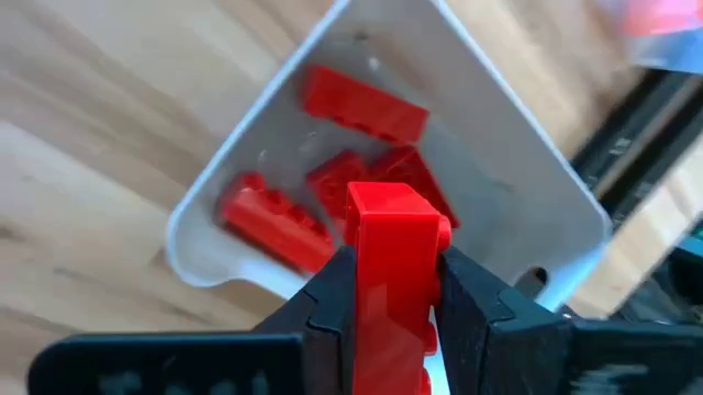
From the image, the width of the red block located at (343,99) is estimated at 23 millimetres.
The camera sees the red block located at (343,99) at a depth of 182 millimetres.
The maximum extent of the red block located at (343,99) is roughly 67 millimetres.
